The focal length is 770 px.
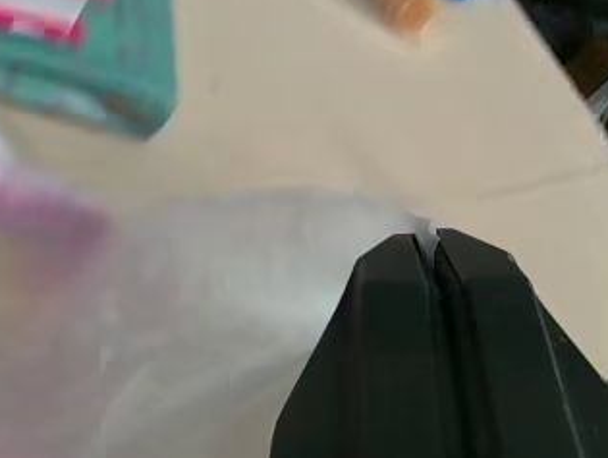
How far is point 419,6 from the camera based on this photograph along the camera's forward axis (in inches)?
20.08

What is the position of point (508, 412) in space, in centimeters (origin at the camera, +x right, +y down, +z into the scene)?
(1.7, 1.5, 6.1)

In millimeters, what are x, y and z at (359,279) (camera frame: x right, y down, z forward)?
(6, 5, 80)

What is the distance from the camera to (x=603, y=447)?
0.061 meters

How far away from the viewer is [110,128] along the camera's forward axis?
32.3 centimetres

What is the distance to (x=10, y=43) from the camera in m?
0.286

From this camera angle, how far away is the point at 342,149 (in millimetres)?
415

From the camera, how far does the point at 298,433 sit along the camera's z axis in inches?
2.61

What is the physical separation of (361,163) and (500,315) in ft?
1.146

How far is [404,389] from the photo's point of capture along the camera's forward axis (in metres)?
0.064

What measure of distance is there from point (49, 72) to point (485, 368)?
265mm

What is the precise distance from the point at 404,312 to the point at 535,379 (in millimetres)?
14

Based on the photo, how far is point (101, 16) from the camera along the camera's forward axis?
321mm

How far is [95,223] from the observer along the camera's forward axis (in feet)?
0.945

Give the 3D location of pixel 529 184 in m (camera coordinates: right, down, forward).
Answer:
(0.158, -0.031, 0.525)
